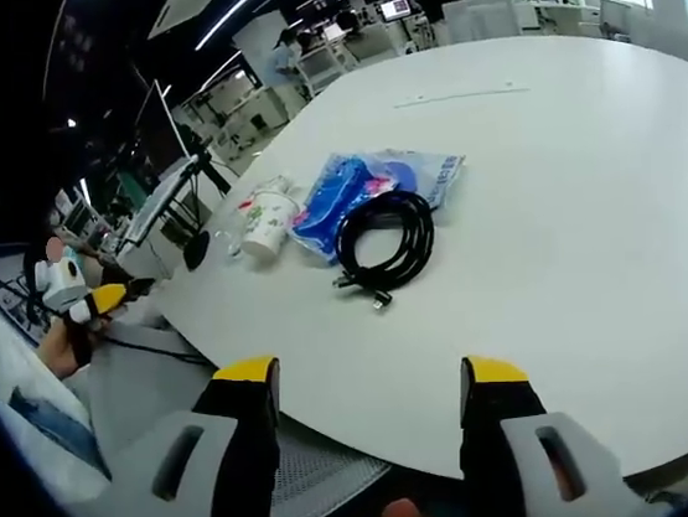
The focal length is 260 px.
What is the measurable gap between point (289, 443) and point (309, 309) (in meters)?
0.145

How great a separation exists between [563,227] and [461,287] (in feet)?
0.389

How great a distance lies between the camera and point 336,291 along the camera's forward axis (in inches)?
10.85

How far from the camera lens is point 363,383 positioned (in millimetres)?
202

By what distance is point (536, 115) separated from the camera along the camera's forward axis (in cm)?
27.4

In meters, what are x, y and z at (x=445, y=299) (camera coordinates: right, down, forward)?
(0.086, 0.036, 0.210)

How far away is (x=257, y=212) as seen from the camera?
1.141 feet

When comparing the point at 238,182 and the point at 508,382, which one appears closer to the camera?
the point at 508,382

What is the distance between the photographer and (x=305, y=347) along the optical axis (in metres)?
0.253

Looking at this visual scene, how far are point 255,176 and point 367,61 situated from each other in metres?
2.079

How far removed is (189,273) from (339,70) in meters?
2.861

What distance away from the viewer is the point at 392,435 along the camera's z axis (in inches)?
6.47

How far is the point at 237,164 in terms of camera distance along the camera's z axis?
390.3 cm

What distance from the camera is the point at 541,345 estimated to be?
145 mm

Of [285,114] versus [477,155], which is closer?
[477,155]

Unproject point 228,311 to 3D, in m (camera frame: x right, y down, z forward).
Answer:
(-0.169, 0.079, 0.351)

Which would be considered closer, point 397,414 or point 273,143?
point 397,414

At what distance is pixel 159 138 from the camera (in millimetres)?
548

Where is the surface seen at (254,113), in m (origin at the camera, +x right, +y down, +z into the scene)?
(-1.678, -2.602, 4.050)

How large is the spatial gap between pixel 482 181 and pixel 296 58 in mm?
3201

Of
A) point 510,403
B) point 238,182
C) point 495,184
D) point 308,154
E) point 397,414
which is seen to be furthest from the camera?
point 238,182

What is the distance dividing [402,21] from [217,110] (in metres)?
3.825

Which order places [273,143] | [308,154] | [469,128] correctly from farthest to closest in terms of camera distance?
[273,143]
[308,154]
[469,128]
